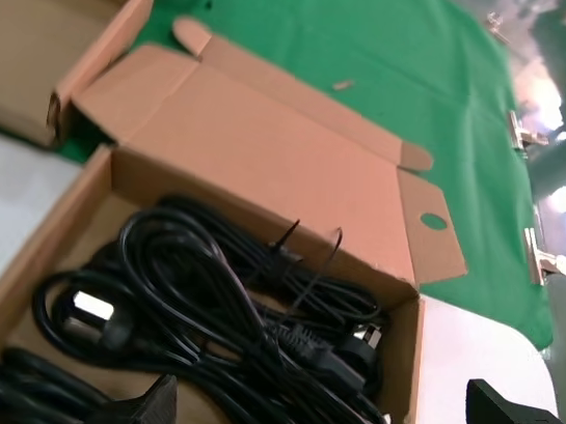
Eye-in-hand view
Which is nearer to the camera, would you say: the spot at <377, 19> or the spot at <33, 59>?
spot at <33, 59>
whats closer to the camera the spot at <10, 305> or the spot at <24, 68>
spot at <10, 305>
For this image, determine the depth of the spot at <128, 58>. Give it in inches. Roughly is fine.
13
